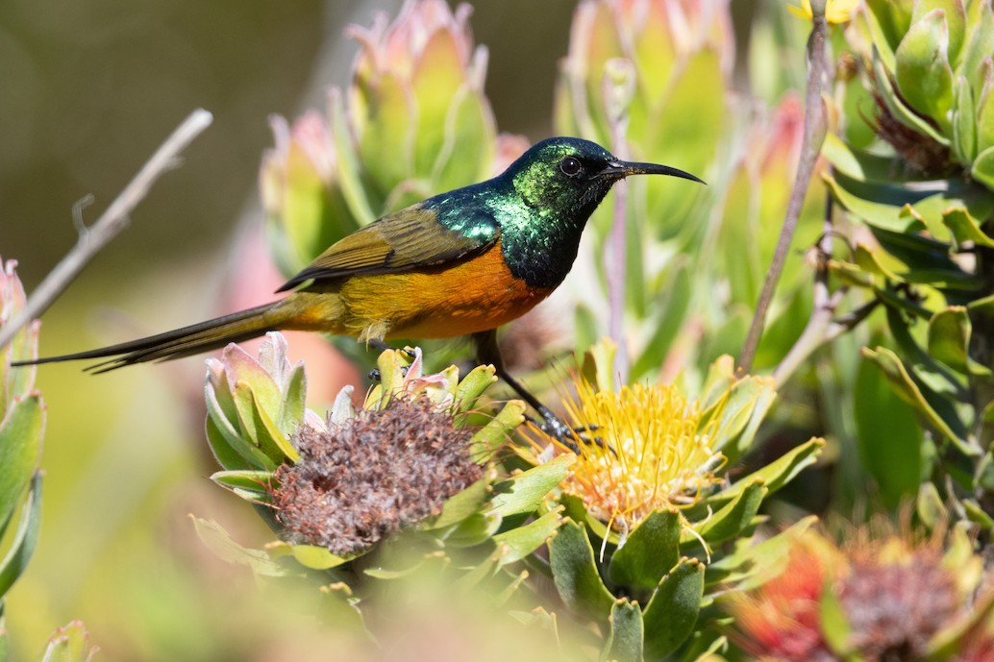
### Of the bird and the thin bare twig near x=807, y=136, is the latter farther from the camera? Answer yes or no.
no

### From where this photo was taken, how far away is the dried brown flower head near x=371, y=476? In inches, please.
12.3

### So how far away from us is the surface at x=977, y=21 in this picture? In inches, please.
14.3

